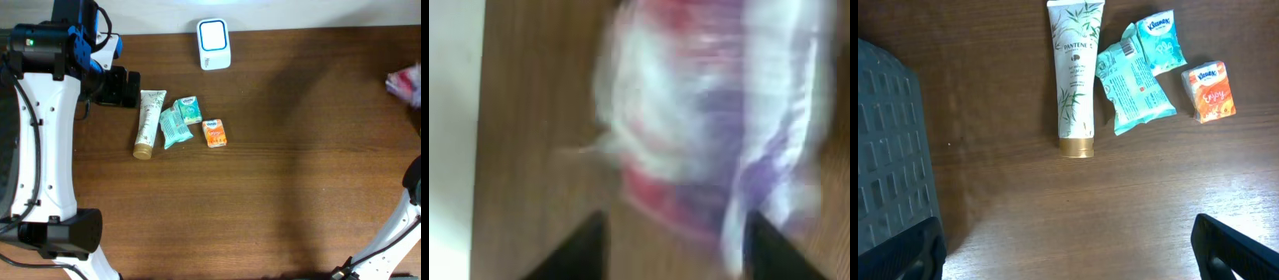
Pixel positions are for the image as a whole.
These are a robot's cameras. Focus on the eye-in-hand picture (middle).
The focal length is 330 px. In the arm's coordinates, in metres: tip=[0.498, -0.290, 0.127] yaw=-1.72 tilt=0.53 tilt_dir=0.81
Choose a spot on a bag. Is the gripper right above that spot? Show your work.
Bag: pixel (716, 100)
Spot straight below the gripper: (761, 137)
Error right in the image ~ -0.031 m
Error up in the image ~ 0.023 m
Image right, in the arm's axes = (cos(yaw), sin(yaw)) = (cos(-1.72), sin(-1.72)) = (-0.149, -0.989)
Image up, in the arm's axes = (-sin(yaw), cos(yaw)) = (0.989, -0.149)
Move = error right * image right + error up * image up = -0.031 * (-0.149, -0.989) + 0.023 * (0.989, -0.149) = (0.027, 0.027) m
Goal = tip + move = (0.498, -0.290) + (0.027, 0.027) = (0.525, -0.263) m
Length of the move = sqrt(0.027**2 + 0.027**2) = 0.038 m
Lined up (within 0.02 m)? 0.038 >= 0.02, so no
